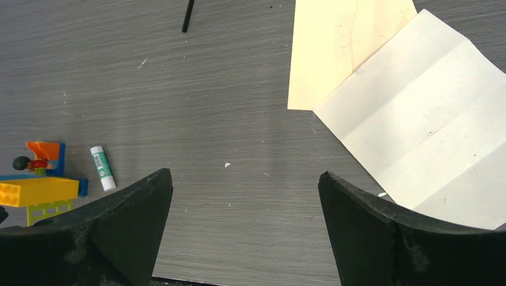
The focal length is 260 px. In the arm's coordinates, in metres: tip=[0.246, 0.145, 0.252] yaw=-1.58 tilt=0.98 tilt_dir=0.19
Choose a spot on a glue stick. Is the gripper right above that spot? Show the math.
Glue stick: pixel (97, 150)
Spot straight below the gripper: (294, 170)
Offset right in the picture ≈ -0.345 m
Offset up in the picture ≈ 0.037 m
Picture right, in the arm's axes = (cos(yaw), sin(yaw)) = (cos(-1.58), sin(-1.58)) = (-0.009, -1.000)
Picture up, in the arm's axes = (-sin(yaw), cos(yaw)) = (1.000, -0.009)
Move = offset right · picture right + offset up · picture up = -0.345 · (-0.009, -1.000) + 0.037 · (1.000, -0.009) = (0.040, 0.345) m
Goal = tip + move = (0.246, 0.145) + (0.040, 0.345) = (0.286, 0.490) m
Distance to move = √(0.040² + 0.345²) = 0.347 m
Lined up (within 0.02 m)? 0.347 ≥ 0.02, so no
